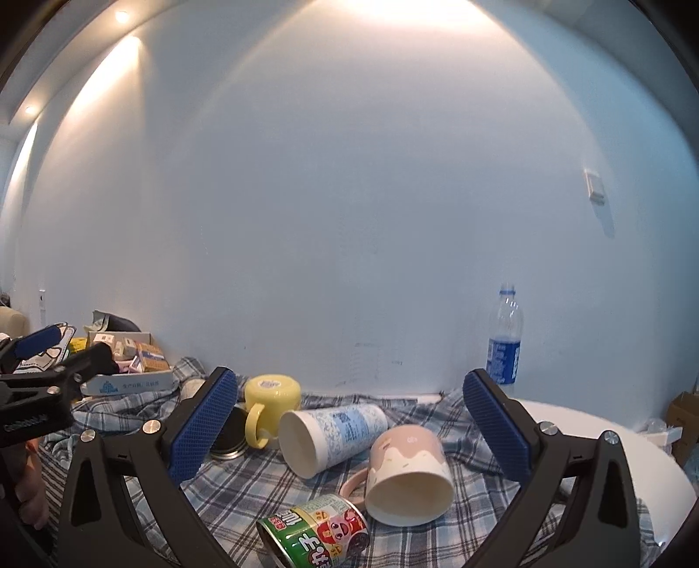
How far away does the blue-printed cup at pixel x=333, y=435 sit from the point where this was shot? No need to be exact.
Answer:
0.27 m
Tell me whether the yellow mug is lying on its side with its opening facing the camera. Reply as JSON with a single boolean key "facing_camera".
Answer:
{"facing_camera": false}
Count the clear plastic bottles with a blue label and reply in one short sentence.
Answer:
There is one clear plastic bottle with a blue label.
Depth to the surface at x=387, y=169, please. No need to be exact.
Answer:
0.50 m
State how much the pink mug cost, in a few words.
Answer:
Can't tell from the photo.
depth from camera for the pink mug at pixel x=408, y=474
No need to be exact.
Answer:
0.18 m
